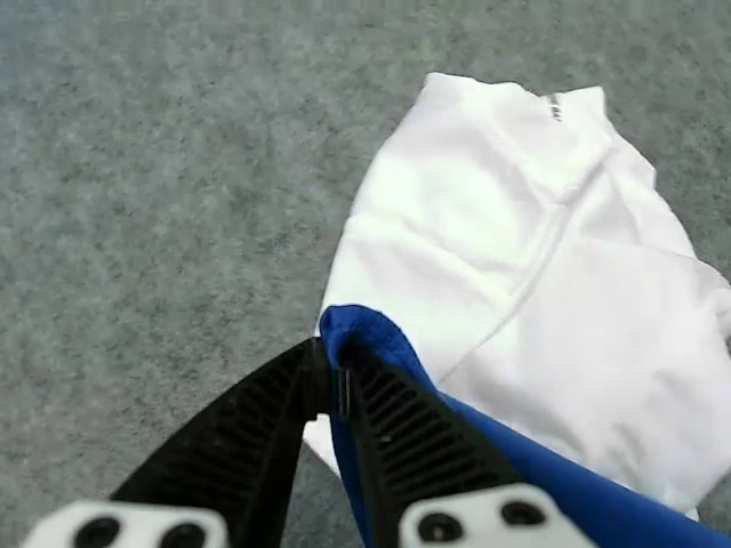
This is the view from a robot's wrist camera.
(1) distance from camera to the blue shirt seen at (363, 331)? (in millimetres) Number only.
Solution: 134
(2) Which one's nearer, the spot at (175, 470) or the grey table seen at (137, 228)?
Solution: spot at (175, 470)
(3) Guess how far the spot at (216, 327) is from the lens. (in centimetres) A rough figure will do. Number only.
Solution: 22
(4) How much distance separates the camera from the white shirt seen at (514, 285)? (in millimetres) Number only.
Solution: 209
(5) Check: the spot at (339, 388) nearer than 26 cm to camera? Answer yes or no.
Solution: yes
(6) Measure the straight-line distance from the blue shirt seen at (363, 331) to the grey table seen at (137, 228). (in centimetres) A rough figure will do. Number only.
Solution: 14
